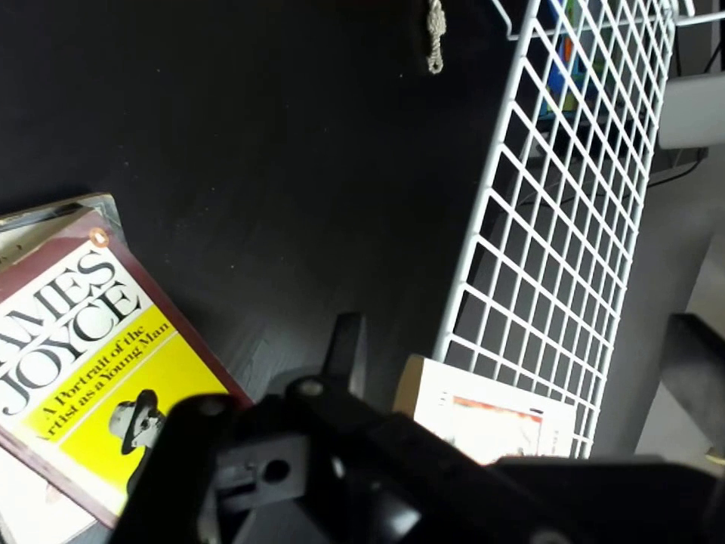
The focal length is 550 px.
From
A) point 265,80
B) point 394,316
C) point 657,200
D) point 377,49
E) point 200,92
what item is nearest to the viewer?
point 200,92

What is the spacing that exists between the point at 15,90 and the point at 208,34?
124mm

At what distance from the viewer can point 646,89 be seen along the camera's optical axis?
0.488m

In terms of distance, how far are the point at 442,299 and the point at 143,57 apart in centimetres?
37.5

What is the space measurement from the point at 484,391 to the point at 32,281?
0.231 meters

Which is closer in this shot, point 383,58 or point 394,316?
point 383,58

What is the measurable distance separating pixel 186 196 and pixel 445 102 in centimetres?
31.6

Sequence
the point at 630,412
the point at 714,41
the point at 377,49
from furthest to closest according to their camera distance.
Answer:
the point at 714,41 > the point at 630,412 > the point at 377,49

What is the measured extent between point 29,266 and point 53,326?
0.106 ft

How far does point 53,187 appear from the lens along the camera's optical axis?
315 millimetres

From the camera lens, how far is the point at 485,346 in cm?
68.1

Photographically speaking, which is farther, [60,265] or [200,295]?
[200,295]

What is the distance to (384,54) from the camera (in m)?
0.499

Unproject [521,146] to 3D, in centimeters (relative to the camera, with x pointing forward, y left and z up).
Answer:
(70.5, -20.7, 16.2)

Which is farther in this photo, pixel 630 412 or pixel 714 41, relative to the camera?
pixel 714 41

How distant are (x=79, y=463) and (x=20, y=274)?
4.14 inches

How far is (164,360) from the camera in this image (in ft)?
1.101

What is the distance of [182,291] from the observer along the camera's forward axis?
375 mm

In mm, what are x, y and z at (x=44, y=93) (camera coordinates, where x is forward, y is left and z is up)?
(307, 167, 94)

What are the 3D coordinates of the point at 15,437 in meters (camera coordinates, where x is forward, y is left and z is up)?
(0.284, 0.168, -0.081)

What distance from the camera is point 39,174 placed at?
30.9 centimetres

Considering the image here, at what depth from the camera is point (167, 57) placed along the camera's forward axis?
354mm

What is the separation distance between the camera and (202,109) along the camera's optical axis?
37.4cm
